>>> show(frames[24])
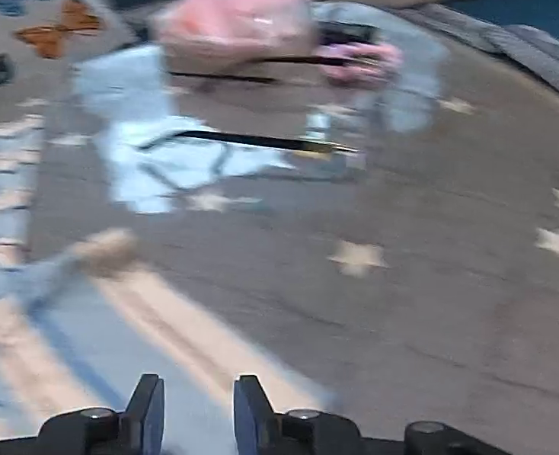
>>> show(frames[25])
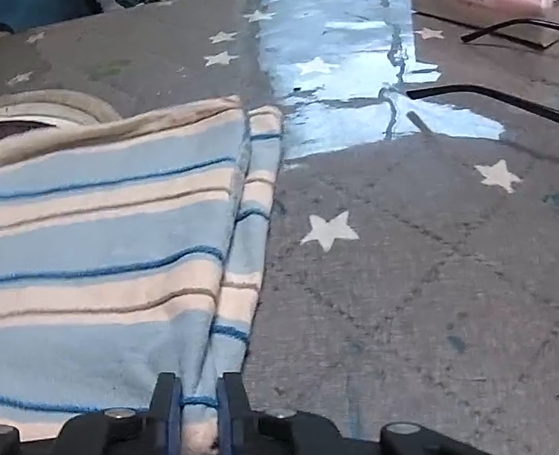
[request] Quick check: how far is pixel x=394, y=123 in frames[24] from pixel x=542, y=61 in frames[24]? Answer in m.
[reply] Approx. 1.181 m
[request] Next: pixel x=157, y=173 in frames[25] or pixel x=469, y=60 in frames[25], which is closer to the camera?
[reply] Pixel x=157, y=173 in frames[25]
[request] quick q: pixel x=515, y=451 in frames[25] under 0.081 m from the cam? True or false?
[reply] False
